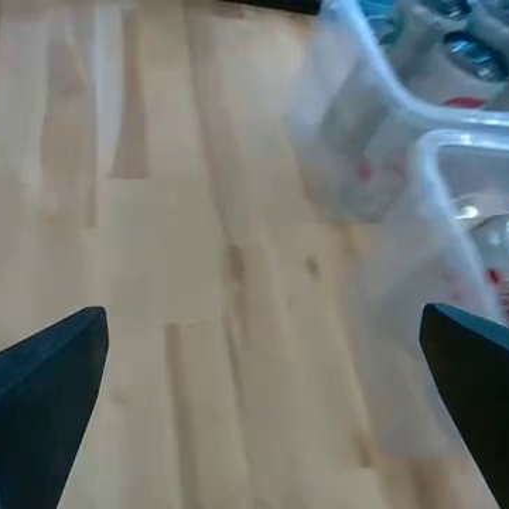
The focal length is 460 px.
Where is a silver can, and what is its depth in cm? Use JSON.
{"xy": [458, 79], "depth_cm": 30.8}
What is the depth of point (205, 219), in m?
0.38
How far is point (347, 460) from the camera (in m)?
0.31
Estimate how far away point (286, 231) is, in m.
0.40
